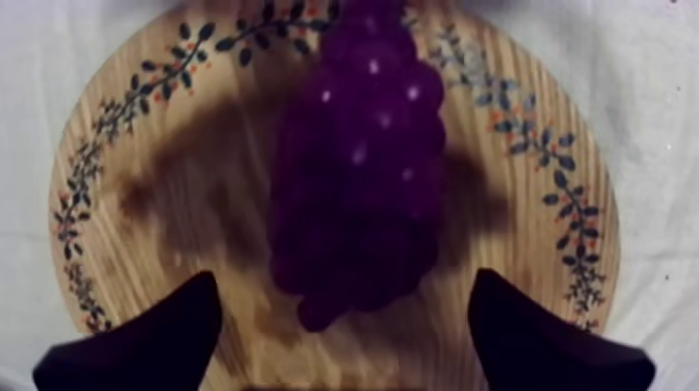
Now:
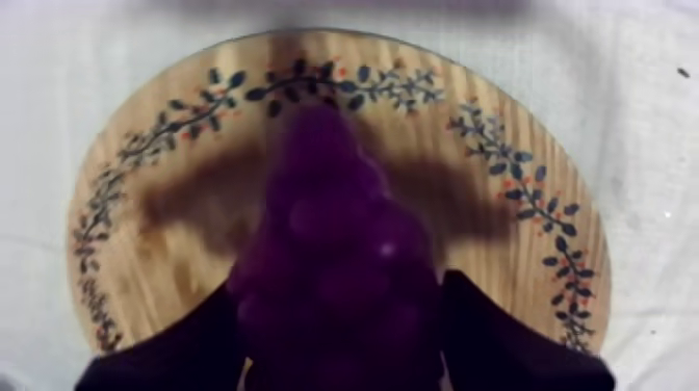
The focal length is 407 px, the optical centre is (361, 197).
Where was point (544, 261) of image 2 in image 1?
[544, 199]
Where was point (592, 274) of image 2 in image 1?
[597, 211]
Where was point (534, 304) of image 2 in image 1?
[537, 248]
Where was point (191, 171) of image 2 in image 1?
[167, 133]
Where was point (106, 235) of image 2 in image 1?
[87, 214]
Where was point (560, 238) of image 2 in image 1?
[558, 173]
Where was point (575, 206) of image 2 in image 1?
[571, 136]
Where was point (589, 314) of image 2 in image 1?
[598, 257]
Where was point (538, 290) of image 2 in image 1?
[541, 233]
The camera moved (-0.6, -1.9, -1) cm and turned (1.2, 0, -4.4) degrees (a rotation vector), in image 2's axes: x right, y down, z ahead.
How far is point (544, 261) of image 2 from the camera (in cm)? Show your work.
Match in image 1: (544, 199)
Lens distortion: too large to triangulate
Depth ≈ 17.0 cm
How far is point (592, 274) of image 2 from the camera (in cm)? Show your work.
Match in image 1: (597, 211)
Lens distortion: too large to triangulate
Depth ≈ 16.7 cm
